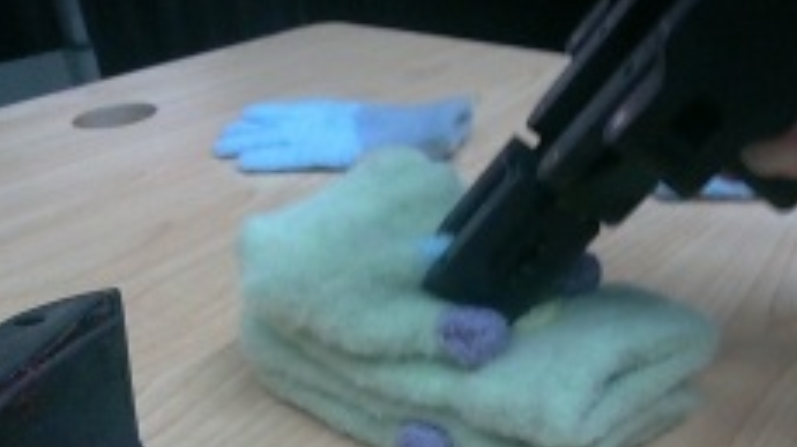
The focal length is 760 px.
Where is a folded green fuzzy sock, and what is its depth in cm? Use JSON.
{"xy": [521, 379], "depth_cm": 16.7}
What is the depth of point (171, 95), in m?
0.489
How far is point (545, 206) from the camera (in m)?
0.168
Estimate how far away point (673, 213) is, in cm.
30.3
